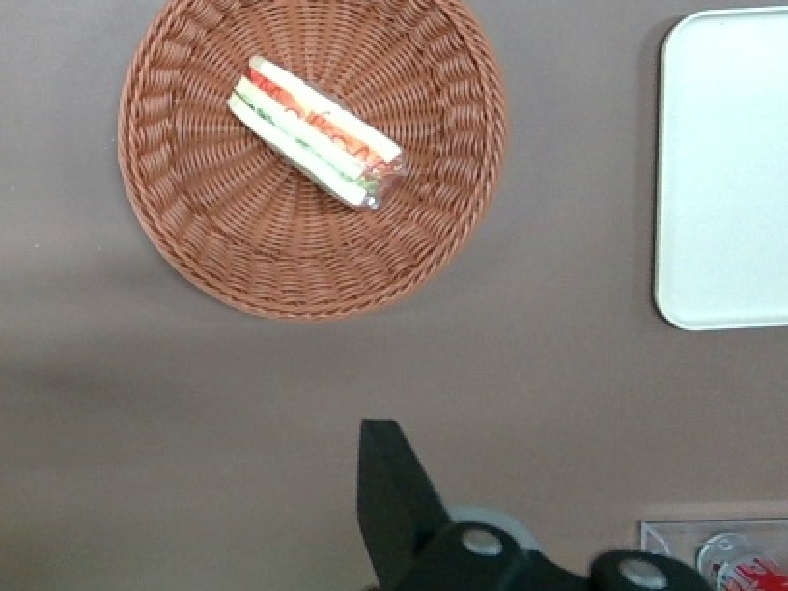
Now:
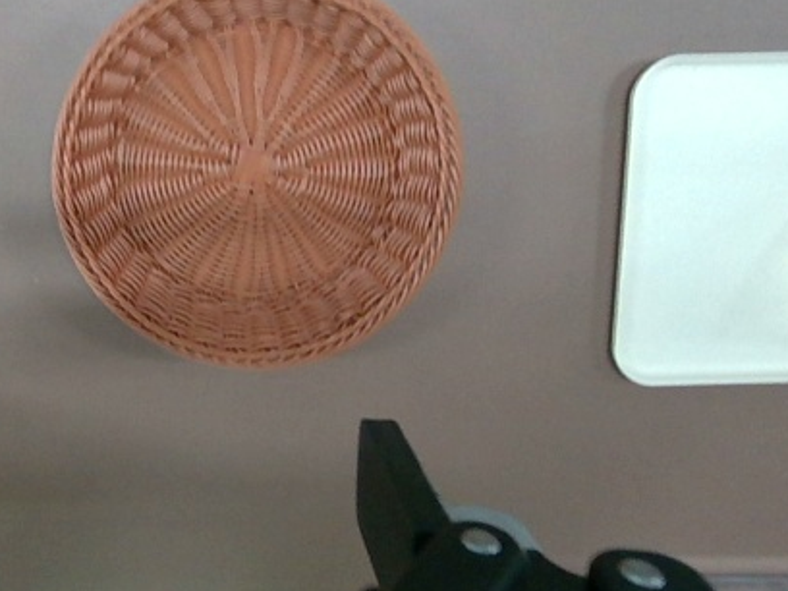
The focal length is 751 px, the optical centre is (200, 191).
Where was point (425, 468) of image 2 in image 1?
[478, 419]
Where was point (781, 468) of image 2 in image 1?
out of view
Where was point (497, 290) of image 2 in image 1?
[541, 243]
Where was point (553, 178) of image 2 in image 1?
[591, 133]
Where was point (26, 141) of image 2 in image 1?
[87, 114]
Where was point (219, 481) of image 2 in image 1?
[279, 439]
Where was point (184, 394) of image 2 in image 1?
[243, 354]
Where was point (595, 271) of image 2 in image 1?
[635, 221]
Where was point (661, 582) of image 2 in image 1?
on the gripper
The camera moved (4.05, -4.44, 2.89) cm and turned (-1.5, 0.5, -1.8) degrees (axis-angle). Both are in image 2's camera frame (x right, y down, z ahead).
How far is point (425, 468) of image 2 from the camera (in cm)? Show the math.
Same point in image 1: (478, 419)
Lens distortion: small
Corrected for the turn = (478, 419) rotated by (1.5, -0.5, 1.8) degrees = (462, 405)
Shift in y = 405 - 468 = -63 px
Pixels from centre = 405 - 191 = 214 px
Depth = (focal length · move down - pixels from centre · move ahead) / shift = (751 · (-4.44) - 214 · 2.89) / (-63) = (-3334.44 - 618.46) / (-63) = -3952.9 / (-63) = 62.7 cm
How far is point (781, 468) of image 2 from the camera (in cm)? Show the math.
Same point in image 1: out of view, so can't triangulate
Estimated depth ≈ 62.7 cm
